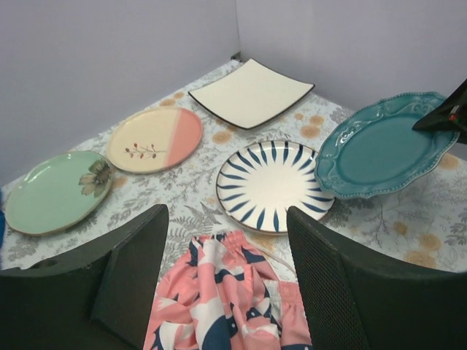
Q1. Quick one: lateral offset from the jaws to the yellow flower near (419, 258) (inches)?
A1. right by 10.4 in

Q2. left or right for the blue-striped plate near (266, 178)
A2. right

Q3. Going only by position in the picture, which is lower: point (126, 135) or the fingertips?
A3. the fingertips

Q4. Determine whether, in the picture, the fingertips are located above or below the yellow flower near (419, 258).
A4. above

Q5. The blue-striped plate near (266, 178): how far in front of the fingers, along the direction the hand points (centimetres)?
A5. approximately 24.2 cm

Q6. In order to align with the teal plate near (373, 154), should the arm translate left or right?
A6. right

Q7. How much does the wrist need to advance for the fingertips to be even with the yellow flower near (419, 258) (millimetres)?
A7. approximately 84 mm

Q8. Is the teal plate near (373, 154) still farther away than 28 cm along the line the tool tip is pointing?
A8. no

